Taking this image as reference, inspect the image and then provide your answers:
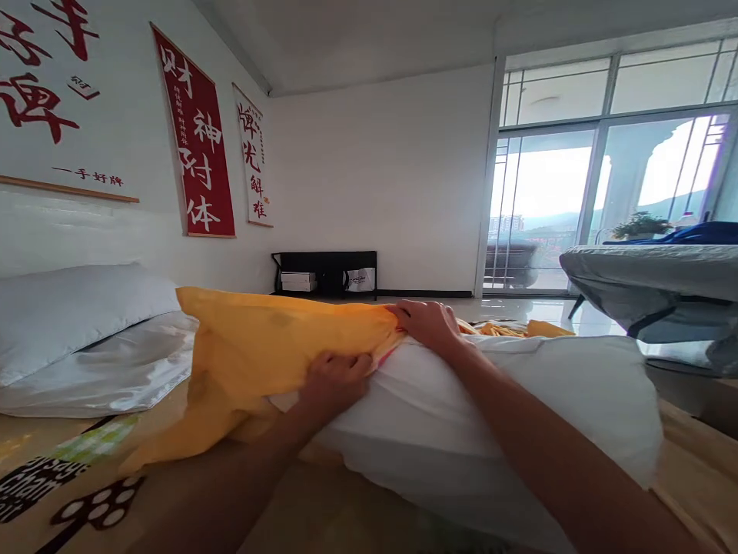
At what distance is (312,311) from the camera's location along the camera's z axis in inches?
15.31

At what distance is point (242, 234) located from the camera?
77.51 inches

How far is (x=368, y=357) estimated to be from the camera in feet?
1.113

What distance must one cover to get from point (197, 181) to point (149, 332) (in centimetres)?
141.9

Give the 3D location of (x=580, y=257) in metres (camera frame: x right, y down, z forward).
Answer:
(1.125, -0.144, 1.505)

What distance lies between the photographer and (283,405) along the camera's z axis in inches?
13.11

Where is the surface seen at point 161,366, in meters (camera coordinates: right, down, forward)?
(-0.569, 0.328, 0.573)

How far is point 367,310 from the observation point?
410mm

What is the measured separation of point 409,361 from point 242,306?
0.947ft

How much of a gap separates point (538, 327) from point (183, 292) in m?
0.921

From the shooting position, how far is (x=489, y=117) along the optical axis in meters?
2.388

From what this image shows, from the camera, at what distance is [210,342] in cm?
36.6

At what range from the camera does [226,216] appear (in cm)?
179.0

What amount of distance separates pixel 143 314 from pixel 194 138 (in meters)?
1.575

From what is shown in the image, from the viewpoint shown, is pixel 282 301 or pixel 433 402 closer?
pixel 433 402

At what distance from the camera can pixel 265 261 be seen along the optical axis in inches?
92.87

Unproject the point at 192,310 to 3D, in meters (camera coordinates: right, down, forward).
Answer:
(-0.307, 0.078, 0.371)

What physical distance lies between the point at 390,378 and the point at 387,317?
11.7 centimetres

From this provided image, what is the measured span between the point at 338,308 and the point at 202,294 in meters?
0.236
